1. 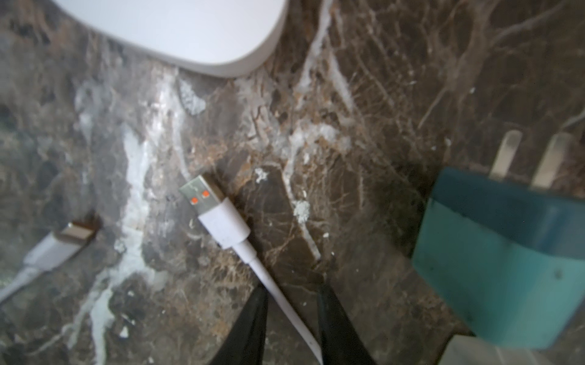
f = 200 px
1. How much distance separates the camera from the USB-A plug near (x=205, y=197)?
Roughly 78 mm
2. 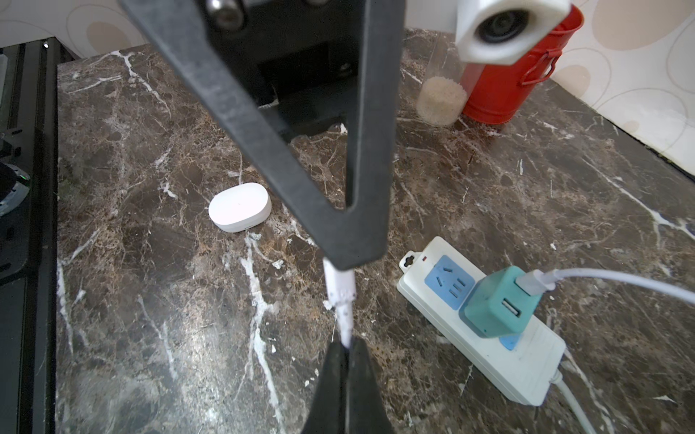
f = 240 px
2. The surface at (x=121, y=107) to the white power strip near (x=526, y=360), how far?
Roughly 537 mm
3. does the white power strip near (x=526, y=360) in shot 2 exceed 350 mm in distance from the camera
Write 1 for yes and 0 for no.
0
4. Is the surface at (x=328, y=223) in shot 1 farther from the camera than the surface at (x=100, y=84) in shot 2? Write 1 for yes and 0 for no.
0
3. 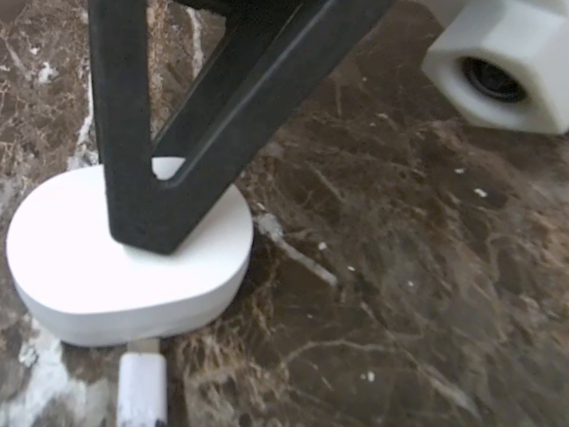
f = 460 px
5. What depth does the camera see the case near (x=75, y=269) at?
Roughly 95 mm
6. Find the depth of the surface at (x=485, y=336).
Roughly 141 mm
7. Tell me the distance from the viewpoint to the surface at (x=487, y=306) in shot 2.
Roughly 165 mm
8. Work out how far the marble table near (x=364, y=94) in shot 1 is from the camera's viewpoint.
Roughly 79 mm
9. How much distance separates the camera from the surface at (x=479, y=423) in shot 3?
Roughly 126 mm
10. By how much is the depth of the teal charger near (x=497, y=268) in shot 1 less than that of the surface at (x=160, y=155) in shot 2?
242 mm
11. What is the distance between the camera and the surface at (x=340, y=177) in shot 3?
Roughly 164 mm
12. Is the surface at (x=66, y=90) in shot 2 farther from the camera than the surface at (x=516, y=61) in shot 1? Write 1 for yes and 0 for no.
1
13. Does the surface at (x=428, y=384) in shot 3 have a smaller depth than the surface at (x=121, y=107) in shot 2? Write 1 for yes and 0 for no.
1
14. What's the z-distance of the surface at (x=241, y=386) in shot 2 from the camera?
Roughly 199 mm
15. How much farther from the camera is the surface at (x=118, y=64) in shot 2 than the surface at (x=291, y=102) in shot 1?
304 mm
